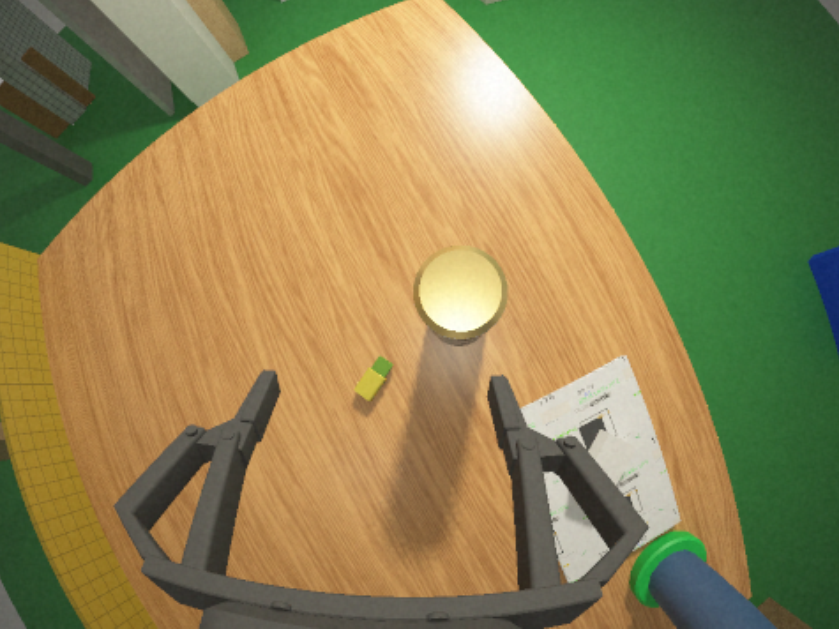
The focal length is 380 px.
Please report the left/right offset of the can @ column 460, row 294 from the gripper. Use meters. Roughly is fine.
right 0.04 meters

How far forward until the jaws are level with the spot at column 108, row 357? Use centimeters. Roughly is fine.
19 centimeters

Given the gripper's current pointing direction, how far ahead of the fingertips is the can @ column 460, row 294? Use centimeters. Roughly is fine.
7 centimeters

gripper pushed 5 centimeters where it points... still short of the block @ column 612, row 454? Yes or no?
yes

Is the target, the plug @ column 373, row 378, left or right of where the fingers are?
left

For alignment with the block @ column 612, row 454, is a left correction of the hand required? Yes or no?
no

